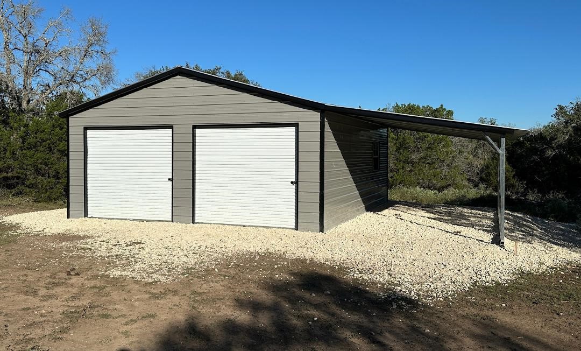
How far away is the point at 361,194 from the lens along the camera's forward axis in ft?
37.0

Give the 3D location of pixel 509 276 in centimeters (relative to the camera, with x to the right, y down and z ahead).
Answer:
(284, 131, 566)

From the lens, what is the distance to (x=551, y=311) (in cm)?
440

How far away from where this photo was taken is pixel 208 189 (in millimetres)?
9289

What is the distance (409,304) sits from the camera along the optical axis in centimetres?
454

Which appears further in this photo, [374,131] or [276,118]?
[374,131]

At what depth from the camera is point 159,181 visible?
9.60 m

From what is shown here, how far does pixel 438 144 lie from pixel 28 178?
47.6ft

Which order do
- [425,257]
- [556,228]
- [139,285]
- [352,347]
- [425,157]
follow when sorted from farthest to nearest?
[425,157]
[556,228]
[425,257]
[139,285]
[352,347]

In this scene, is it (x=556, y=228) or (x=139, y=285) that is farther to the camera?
(x=556, y=228)

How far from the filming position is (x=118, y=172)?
997 centimetres

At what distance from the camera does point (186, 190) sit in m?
9.35

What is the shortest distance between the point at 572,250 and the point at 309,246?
441cm

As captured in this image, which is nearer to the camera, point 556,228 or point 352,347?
point 352,347

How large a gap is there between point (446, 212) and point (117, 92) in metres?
8.74

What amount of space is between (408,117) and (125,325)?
214 inches

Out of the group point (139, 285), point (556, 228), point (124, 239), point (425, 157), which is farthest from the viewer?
point (425, 157)

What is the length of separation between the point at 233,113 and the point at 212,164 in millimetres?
1164

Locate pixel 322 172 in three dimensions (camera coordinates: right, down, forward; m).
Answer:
(0.62, -0.07, 8.41)

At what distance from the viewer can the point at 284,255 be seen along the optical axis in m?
6.73

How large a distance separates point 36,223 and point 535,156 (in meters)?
15.4

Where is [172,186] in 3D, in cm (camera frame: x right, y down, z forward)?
(-255, 24, 947)

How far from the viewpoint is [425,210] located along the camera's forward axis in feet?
39.9
